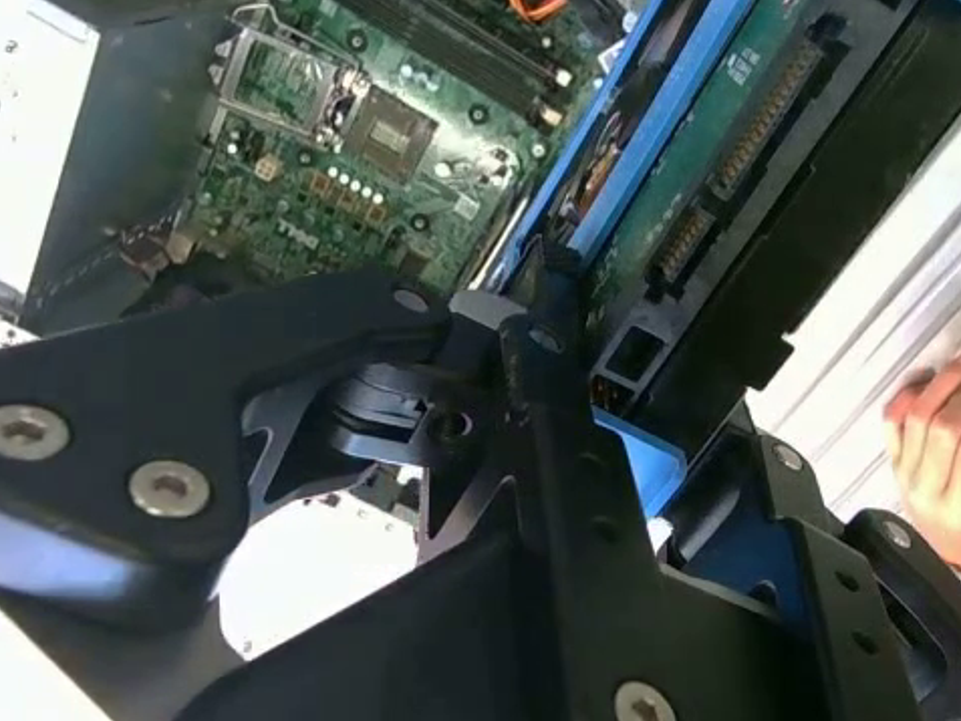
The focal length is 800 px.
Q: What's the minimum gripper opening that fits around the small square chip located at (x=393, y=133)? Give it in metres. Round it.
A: The small square chip located at (x=393, y=133) has a width of 0.04 m.
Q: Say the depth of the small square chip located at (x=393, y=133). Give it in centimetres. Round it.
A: The camera sees the small square chip located at (x=393, y=133) at a depth of 46 cm.
